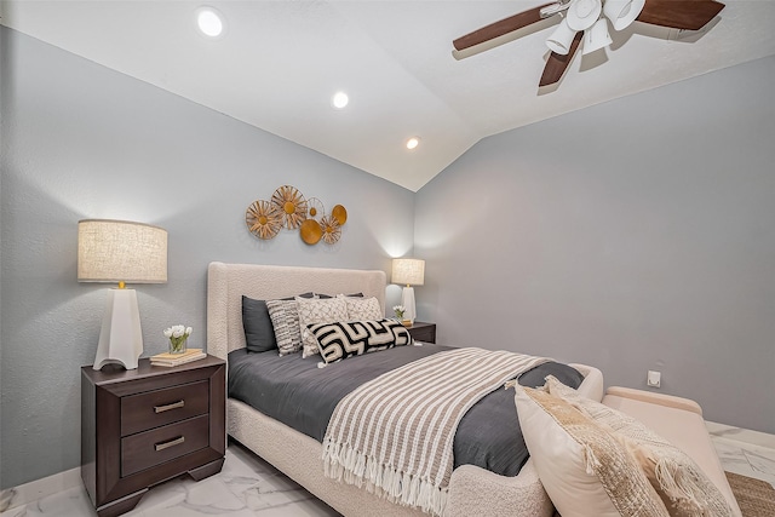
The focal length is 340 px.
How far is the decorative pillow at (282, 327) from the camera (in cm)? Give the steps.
Opposite edges: (280, 299), (293, 353)
Physical size ≈ 39.4 cm
Size in the image = √((293 − 280)² + (353 − 299)²) = 56 px
Depth = focal length × physical size ÷ size in the image = 340 × 39.4 ÷ 56 = 239.2 cm
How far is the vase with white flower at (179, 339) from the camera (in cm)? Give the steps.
Opposite edges: (178, 324), (178, 353)
Physical size ≈ 17.6 cm
Size in the image = 353 − 324 = 29 px
Depth = focal length × physical size ÷ size in the image = 340 × 17.6 ÷ 29 = 206.3 cm
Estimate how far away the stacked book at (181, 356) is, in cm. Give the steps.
Opposite edges: (150, 363), (206, 353)
Physical size ≈ 33.0 cm
Size in the image = √((206 − 150)² + (363 − 353)²) = 57 px
Depth = focal length × physical size ÷ size in the image = 340 × 33.0 ÷ 57 = 196.8 cm
